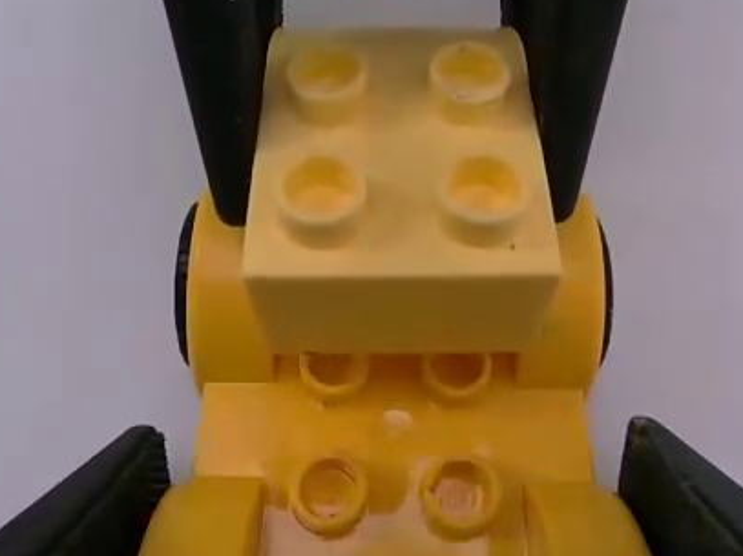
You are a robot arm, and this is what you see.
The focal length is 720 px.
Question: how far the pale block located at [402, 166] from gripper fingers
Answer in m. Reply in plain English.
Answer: The straight-line distance between the gripper tips and the pale block located at [402, 166] is 0.043 metres.

